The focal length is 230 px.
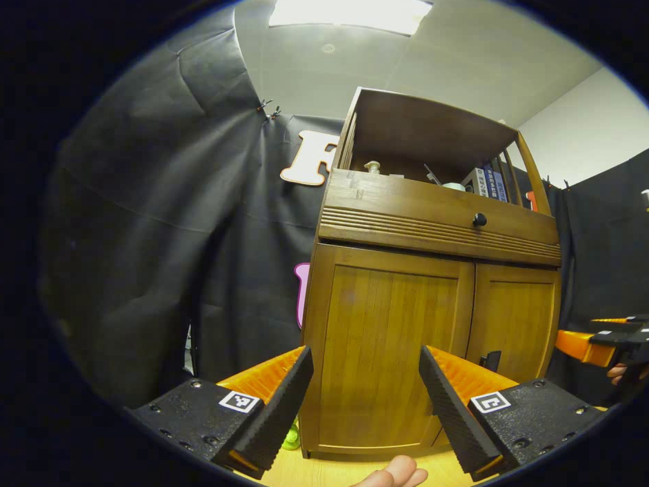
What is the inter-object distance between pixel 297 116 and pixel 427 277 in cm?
95.6

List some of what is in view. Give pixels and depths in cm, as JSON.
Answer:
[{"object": "dark handle", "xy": [490, 360], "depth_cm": 22.8}, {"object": "wooden shoe cabinet", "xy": [438, 224], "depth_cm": 29.9}]

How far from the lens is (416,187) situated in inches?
12.79

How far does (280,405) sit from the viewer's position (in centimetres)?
7.6

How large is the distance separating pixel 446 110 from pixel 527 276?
555 millimetres

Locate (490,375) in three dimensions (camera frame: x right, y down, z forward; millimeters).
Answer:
(84, 82, 72)

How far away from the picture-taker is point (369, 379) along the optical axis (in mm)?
248

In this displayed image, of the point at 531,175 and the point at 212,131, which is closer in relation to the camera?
the point at 531,175

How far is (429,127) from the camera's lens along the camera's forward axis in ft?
1.787

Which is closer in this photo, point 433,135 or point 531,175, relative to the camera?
point 531,175

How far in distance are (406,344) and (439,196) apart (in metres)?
0.267

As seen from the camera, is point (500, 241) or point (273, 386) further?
point (500, 241)

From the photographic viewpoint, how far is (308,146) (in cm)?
82.4

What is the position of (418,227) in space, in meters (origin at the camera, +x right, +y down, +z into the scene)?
(0.137, -0.027, 0.300)

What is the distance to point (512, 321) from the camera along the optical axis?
0.249m

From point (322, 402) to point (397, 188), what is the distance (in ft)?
1.281

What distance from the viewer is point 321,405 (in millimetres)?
240

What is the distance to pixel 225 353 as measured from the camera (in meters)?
0.578
